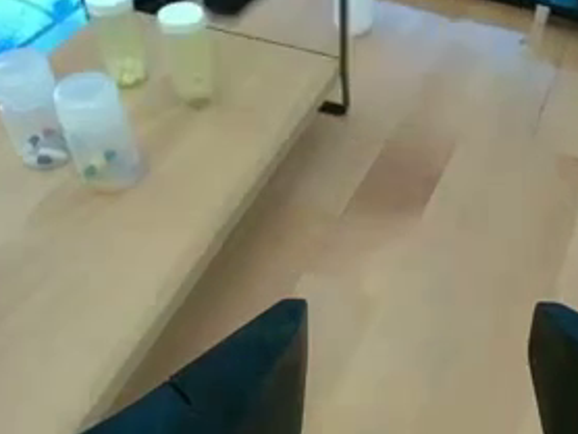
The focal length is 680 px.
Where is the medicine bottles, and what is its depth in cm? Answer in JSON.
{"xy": [96, 131], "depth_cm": 35.0}
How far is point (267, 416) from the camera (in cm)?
7.5
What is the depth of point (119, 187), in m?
0.381
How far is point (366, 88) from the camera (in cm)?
53.1
